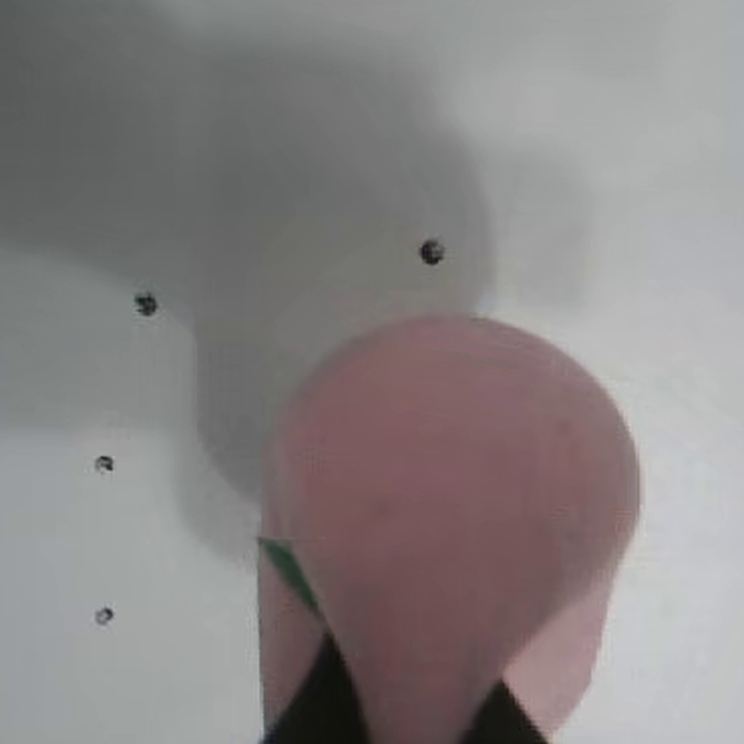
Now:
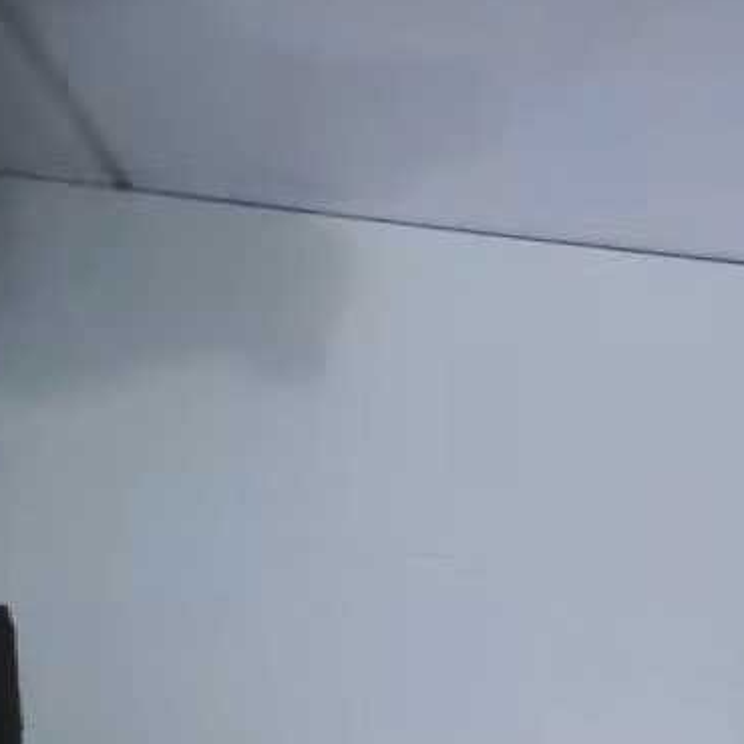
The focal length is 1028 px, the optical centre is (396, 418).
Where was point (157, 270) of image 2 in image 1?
out of view
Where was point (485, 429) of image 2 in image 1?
out of view
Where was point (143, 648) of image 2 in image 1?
out of view
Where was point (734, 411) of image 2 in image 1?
out of view
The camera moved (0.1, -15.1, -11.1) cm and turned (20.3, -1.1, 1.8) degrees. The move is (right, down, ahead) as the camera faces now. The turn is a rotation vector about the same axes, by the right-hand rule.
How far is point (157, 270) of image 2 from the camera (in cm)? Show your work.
In image 1: out of view, so can't triangulate
Depth ≈ 34.5 cm
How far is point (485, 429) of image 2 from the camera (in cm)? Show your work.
In image 1: out of view, so can't triangulate
Depth ≈ 34.7 cm
